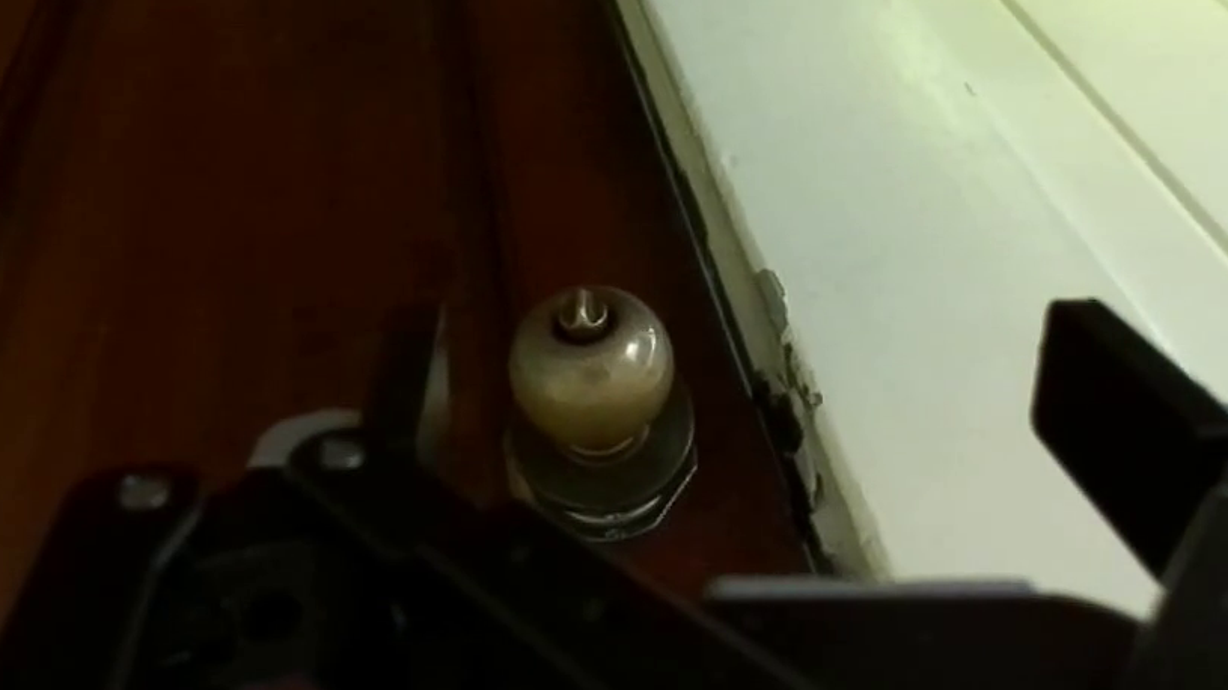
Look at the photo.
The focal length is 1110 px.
- the knob seen at <589, 359> - width (mm): 52
- the knob seen at <589, 359> camera depth (mm): 341
